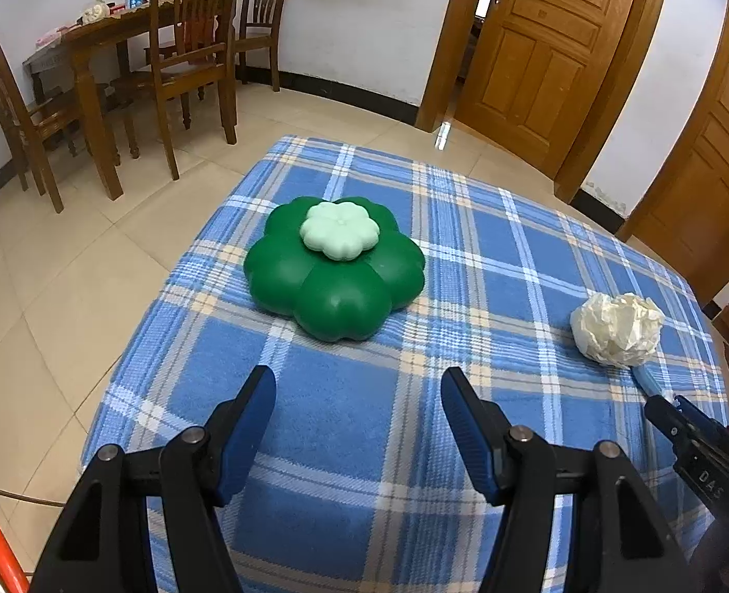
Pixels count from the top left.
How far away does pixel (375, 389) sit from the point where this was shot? 14.4 centimeters
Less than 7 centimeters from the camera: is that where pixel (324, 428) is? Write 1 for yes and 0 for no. 0
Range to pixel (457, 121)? 179.4 centimeters
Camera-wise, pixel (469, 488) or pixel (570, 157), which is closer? Pixel (469, 488)
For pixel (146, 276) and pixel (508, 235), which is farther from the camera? Pixel (146, 276)
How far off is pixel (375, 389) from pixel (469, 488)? 6.5 centimeters
